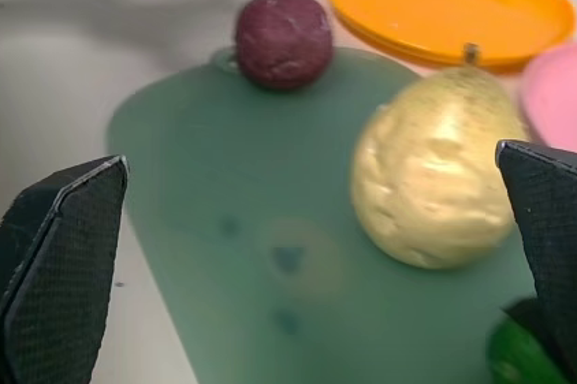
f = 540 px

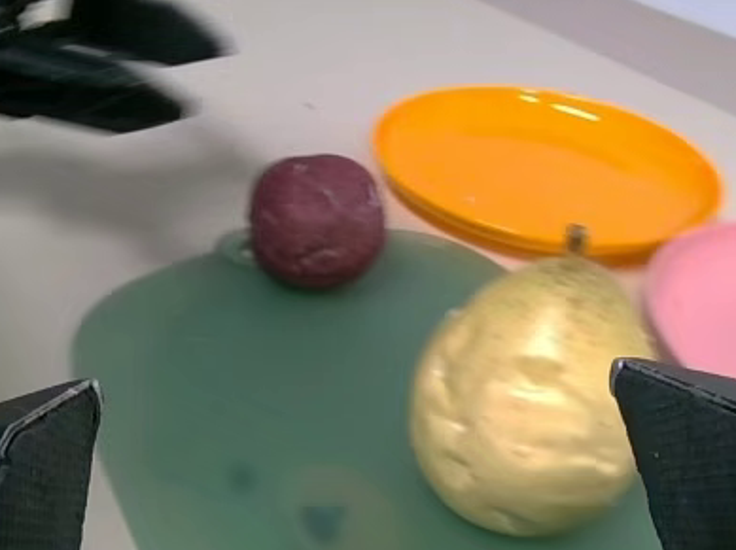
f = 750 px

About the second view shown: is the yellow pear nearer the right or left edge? right
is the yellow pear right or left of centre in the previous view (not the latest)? right
